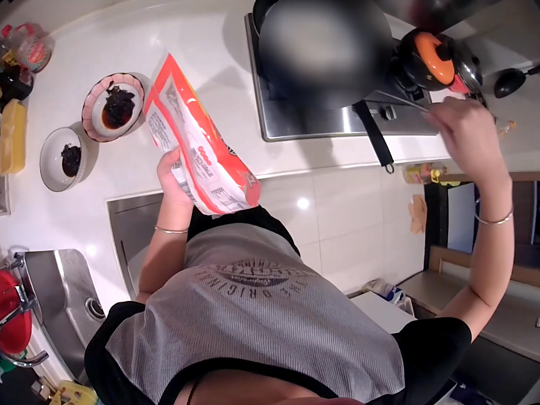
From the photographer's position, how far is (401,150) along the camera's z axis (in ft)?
2.15

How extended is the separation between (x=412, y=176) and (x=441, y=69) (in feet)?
4.46

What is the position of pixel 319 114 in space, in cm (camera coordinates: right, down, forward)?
(16.7, -29.2, 70.2)

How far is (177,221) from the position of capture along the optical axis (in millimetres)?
357

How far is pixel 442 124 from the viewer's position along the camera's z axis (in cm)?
19.3

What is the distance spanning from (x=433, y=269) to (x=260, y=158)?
7.599 ft

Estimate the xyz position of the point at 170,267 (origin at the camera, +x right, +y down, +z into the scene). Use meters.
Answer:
(-0.171, 0.114, 0.352)

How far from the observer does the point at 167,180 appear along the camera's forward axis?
1.081ft

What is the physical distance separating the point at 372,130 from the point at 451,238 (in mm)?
2696

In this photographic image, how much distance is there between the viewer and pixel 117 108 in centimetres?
41.6

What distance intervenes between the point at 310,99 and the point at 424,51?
0.42 m

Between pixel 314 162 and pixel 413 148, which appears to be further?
pixel 413 148

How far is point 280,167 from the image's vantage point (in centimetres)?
54.6

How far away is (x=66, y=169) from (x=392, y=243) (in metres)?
2.06

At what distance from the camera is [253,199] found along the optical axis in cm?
31.0

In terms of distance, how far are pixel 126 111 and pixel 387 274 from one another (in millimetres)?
2062

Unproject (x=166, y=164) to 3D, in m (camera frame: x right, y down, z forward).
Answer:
(-0.152, -0.055, 0.304)

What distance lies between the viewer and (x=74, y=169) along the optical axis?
15.38 inches

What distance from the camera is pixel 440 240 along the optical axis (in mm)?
1898
